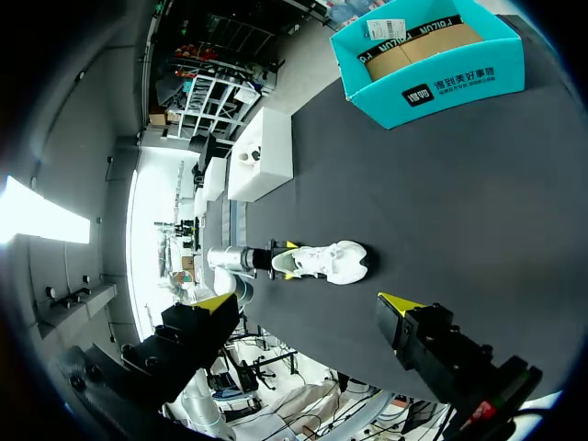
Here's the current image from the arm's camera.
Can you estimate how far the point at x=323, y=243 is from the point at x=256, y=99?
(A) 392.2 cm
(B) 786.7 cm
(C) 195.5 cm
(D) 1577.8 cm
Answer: A
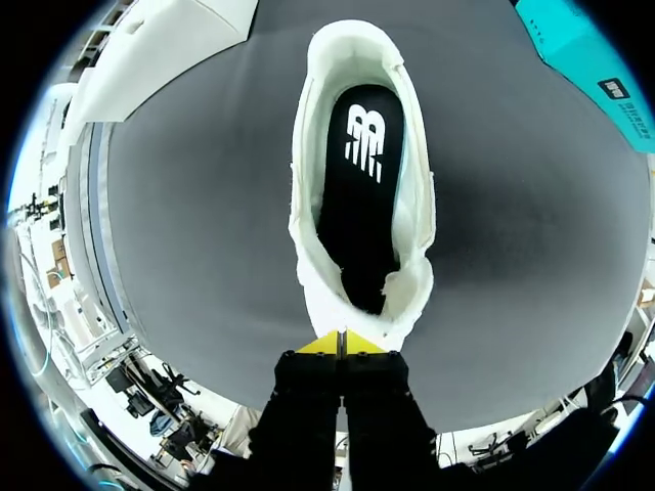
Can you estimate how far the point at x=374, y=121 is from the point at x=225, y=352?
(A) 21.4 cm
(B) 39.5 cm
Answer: B
